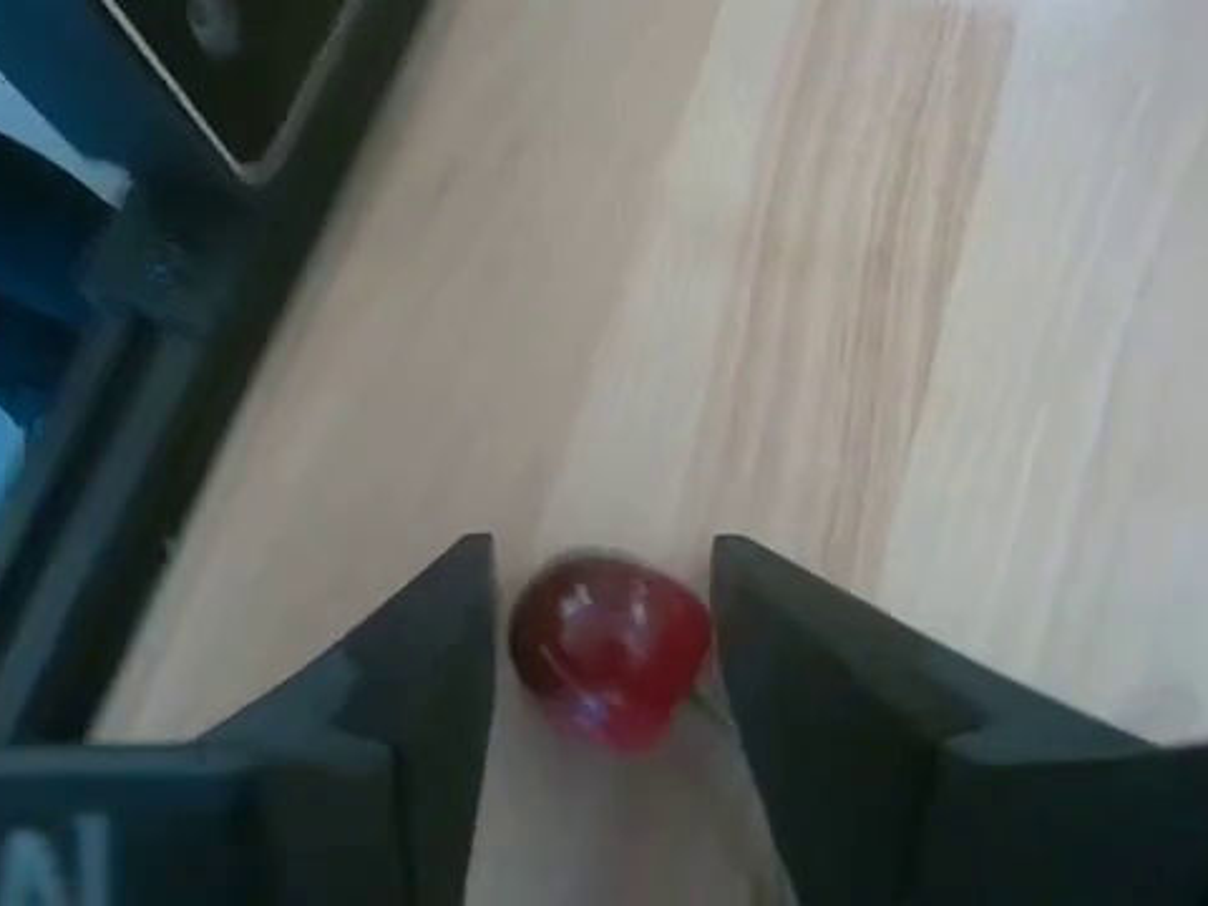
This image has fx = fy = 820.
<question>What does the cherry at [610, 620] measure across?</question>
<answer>22 mm.</answer>
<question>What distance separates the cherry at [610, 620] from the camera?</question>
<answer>92 mm.</answer>
